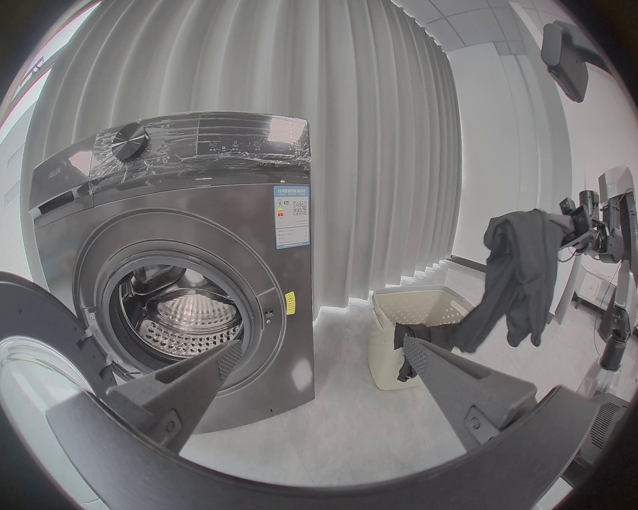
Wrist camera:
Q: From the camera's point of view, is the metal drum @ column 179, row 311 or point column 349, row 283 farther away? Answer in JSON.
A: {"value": "point column 349, row 283"}
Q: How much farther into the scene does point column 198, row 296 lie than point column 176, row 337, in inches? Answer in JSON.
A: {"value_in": 5.3}
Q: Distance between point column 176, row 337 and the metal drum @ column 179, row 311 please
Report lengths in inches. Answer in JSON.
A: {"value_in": 4.7}
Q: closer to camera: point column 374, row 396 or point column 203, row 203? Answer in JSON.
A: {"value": "point column 203, row 203"}
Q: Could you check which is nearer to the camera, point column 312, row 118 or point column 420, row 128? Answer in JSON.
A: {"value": "point column 312, row 118"}
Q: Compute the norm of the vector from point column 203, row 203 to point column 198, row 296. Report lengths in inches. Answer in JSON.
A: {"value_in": 17.5}
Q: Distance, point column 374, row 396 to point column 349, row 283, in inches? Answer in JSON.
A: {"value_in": 25.0}
